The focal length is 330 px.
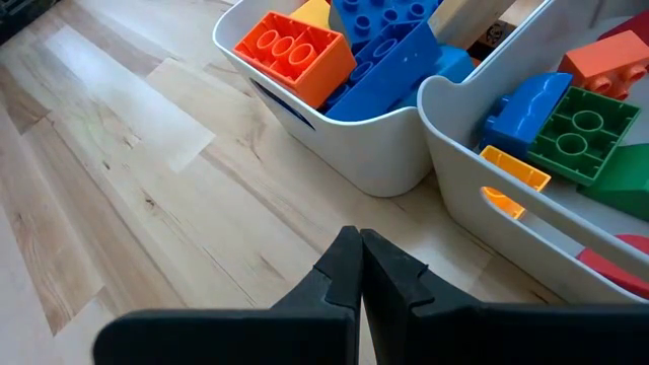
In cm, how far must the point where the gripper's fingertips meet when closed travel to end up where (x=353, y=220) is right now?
9.0

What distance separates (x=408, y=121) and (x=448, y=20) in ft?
0.213

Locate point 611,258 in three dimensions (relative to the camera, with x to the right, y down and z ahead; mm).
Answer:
(83, 22, 95)

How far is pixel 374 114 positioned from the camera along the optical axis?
0.502ft

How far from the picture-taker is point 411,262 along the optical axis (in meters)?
0.078

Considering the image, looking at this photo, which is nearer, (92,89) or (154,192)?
(154,192)

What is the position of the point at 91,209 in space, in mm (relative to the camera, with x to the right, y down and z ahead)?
(-197, 21, 271)

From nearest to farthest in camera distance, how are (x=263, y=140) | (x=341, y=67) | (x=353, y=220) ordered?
(x=341, y=67) → (x=353, y=220) → (x=263, y=140)

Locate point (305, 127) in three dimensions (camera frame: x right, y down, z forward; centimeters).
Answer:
(-1.2, -3.1, 17.7)

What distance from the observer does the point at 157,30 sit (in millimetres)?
390

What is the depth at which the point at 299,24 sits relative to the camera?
163 mm

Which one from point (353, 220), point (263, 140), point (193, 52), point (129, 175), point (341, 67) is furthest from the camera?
point (193, 52)

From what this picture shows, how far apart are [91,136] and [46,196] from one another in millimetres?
68

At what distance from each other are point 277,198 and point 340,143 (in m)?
0.087

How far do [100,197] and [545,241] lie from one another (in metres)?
0.312

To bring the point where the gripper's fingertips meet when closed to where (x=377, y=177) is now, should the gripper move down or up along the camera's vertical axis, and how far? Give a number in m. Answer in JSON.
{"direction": "up", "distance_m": 0.022}

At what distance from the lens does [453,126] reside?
0.535 ft

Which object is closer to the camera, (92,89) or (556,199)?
(556,199)

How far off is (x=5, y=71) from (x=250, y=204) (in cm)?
49.5

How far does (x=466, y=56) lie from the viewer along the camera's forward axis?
157 mm

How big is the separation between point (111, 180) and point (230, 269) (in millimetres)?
156

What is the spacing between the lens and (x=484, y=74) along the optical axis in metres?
0.156

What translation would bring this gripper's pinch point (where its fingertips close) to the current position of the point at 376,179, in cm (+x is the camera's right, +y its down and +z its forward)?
(1.5, -2.1, 6.7)

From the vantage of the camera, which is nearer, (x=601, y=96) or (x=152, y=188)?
(x=601, y=96)

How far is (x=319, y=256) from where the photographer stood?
0.194m

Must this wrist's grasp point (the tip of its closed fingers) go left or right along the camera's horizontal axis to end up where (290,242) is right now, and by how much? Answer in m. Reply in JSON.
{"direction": "left", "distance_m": 0.034}

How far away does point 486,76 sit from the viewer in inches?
6.21
